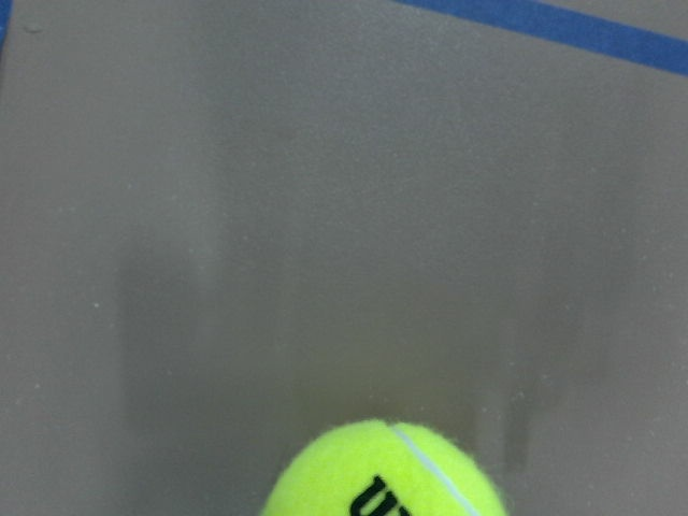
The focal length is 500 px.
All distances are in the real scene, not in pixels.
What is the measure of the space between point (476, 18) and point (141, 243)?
0.127m

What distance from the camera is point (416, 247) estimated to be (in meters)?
0.162

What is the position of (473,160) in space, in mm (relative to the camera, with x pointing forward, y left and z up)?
(159, -41, 31)

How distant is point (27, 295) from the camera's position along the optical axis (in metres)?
0.160

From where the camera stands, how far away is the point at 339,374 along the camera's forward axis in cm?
16.6

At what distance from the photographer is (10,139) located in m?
0.154

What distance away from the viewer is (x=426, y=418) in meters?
0.169

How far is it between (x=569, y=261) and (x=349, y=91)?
90mm

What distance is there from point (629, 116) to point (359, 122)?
8.6 cm

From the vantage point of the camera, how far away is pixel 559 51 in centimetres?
15.5

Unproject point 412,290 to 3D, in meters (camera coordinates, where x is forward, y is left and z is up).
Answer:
(0.163, -0.022, -0.011)

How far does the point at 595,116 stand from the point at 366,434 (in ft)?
0.397

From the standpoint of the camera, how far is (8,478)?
168 millimetres

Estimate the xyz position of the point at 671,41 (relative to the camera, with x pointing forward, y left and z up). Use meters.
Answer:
(0.156, -0.103, 0.068)

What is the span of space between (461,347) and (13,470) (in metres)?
0.158

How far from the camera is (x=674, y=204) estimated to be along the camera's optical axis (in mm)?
162

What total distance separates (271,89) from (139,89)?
0.041m

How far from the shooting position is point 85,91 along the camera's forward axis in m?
0.153
